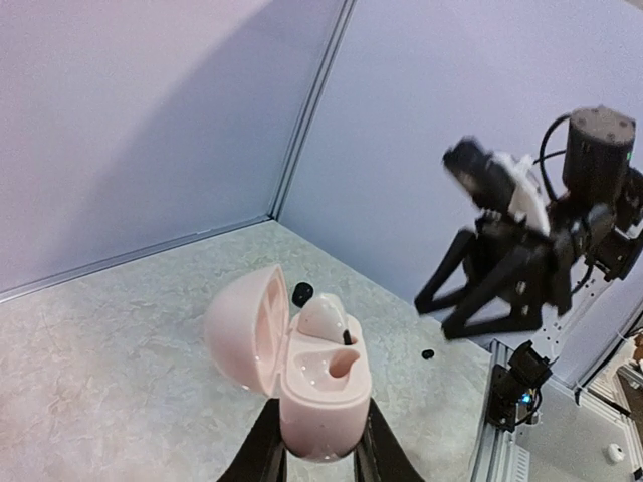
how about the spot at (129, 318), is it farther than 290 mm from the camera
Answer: Yes
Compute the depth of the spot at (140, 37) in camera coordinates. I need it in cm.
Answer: ~42.7 cm
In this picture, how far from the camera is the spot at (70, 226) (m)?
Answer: ~0.487 m
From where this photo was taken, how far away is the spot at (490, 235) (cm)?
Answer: ~24.9 cm
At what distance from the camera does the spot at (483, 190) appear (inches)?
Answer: ~8.5 in
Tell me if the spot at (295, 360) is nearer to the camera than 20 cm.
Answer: Yes
